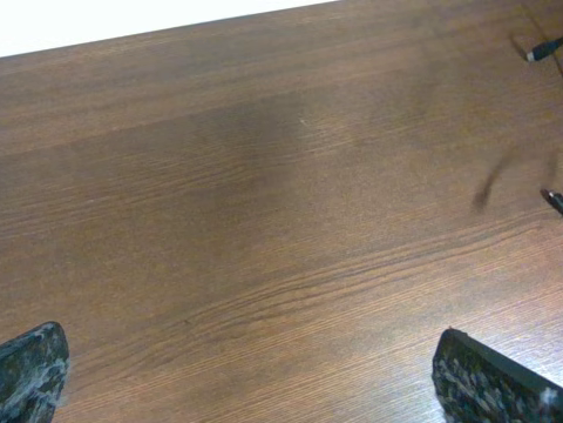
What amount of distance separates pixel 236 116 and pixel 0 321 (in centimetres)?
34.4

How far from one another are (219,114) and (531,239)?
0.42 metres

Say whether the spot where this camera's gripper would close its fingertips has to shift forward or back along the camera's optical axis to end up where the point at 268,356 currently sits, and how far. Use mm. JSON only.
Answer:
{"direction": "forward", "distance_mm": 291}

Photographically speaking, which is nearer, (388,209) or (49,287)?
(49,287)

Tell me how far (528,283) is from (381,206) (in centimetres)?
19.3

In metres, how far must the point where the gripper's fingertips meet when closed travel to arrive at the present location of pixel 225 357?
0.31

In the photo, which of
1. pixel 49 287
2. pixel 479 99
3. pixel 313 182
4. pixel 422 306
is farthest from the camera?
pixel 479 99

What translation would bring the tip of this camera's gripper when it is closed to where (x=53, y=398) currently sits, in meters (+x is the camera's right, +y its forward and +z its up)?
(-0.046, -0.010, -0.010)

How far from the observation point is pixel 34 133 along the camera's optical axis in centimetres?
43.6

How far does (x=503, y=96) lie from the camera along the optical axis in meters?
0.57

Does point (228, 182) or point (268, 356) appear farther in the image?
point (228, 182)

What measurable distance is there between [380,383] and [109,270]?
305 mm

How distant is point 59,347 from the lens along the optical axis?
0.09m

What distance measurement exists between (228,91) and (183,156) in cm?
11.5

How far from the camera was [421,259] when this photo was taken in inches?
17.87

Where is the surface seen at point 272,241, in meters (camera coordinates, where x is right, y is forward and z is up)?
(-0.011, 0.433, -0.034)

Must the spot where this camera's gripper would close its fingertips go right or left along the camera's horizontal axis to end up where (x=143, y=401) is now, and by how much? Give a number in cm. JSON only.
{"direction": "left", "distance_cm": 12.4}

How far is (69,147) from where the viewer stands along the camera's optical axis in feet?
1.43

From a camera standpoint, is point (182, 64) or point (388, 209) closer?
point (388, 209)

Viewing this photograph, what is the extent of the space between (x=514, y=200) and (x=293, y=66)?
34.1 cm

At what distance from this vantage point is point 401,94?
21.43 inches

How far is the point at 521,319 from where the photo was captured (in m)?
0.45

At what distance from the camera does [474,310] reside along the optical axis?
17.34 inches

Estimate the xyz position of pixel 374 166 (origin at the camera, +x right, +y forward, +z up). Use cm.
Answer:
(11.7, 49.2, 5.7)

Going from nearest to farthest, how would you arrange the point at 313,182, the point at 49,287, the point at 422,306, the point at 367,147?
the point at 49,287 < the point at 422,306 < the point at 313,182 < the point at 367,147

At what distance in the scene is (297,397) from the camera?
37.6 centimetres

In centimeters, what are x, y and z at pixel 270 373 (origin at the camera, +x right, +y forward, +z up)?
(-1.2, 38.0, -16.2)
